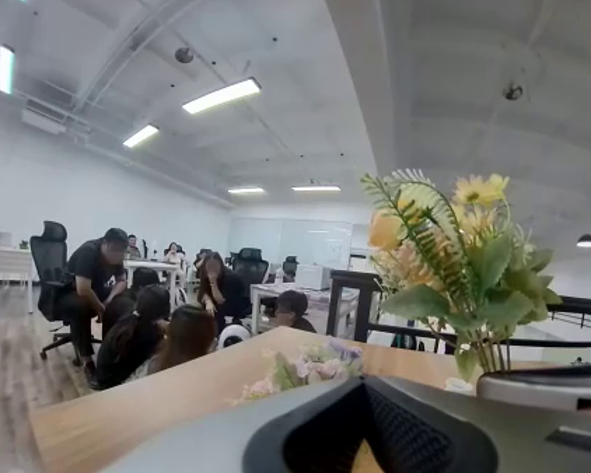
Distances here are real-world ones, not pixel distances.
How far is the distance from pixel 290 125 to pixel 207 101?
6.394ft

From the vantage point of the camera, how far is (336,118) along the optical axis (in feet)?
12.011

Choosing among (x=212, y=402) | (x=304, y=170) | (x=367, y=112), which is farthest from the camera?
(x=304, y=170)

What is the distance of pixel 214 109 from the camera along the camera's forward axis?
13.020ft

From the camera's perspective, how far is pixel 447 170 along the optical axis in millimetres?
3869

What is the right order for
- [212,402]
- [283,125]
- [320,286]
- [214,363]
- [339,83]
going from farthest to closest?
[283,125] → [339,83] → [320,286] → [214,363] → [212,402]

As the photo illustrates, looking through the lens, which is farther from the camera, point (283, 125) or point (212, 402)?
point (283, 125)

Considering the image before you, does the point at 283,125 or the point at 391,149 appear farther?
the point at 283,125

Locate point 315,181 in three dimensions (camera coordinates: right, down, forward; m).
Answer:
(0.544, -1.590, 6.088)

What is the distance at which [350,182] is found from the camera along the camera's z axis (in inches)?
218.54

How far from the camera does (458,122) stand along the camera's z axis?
8.687ft

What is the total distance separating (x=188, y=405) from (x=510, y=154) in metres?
5.055

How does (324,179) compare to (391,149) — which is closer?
(391,149)

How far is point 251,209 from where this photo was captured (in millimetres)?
6858

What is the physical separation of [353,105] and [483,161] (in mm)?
2779

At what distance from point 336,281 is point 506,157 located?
4.467m

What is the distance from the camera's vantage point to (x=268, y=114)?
3922 millimetres

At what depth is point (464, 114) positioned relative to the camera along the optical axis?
8.028 feet

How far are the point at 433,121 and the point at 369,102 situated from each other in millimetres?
2438

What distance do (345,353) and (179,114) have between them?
17.346 feet

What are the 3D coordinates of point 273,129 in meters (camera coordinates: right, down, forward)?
(-0.508, -2.220, 4.380)

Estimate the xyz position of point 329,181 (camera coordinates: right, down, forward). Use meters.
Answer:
(0.909, -1.554, 5.858)

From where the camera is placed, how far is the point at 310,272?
2195 millimetres
